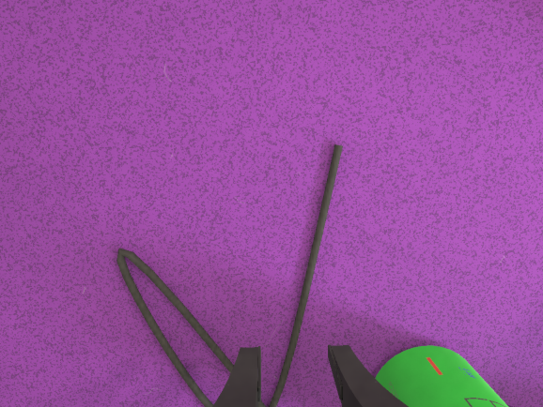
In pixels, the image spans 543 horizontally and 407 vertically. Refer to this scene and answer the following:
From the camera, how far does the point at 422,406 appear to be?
0.672ft

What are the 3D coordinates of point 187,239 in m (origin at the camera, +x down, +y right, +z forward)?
(0.023, -0.054, 0.230)

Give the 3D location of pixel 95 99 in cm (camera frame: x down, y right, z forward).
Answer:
(-6.2, -10.5, 21.0)

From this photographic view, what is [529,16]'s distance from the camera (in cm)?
21.2

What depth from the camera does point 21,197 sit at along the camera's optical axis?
21.9 centimetres

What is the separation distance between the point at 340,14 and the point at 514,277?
20.4 cm

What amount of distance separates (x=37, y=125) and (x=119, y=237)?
8.4 centimetres

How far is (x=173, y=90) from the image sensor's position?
211 millimetres

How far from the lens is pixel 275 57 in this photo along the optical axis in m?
0.21

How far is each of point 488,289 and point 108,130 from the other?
26.7 centimetres

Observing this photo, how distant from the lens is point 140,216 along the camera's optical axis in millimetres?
225

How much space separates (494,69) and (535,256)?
12.5 centimetres

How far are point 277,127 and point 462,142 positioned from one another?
115mm

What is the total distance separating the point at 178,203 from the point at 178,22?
0.11m

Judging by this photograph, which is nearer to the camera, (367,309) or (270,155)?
(270,155)

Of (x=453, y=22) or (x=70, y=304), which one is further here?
(x=70, y=304)

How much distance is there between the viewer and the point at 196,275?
0.23 m

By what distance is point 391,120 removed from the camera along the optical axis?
22.0 cm

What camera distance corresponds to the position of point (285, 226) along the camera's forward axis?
0.23 m

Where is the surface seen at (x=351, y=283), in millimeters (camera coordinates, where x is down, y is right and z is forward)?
(53, 53, 241)
